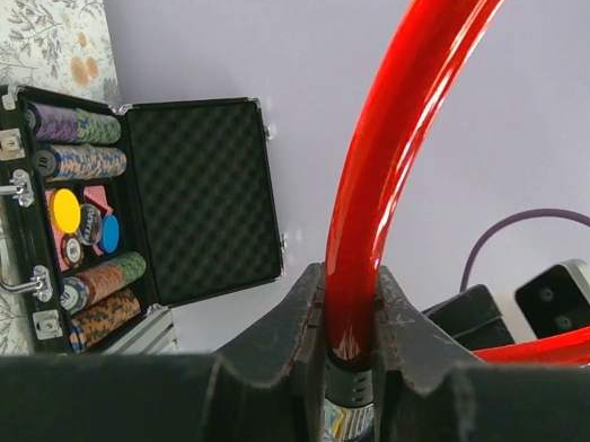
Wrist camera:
I need the actual distance from point x=426, y=230 to point x=478, y=71, not the on-screen one.
A: 279 mm
B: 604 mm
C: 1309 mm
A

I'd like the distance from the camera to point x=231, y=316.
A: 879 mm
B: 1740 mm
A

I'm wondering how far point x=300, y=15 is from point x=396, y=131.
A: 771 mm
B: 1171 mm
A

Which sits further from the lens, point x=396, y=131 or point x=421, y=179?
A: point x=421, y=179
B: point x=396, y=131
A

What's the depth to point x=426, y=230?
A: 380 mm
B: 177 mm
C: 813 mm
C

How far away does point x=478, y=71 sit from the point where this was shot?
A: 764 mm
B: 1592 mm
A

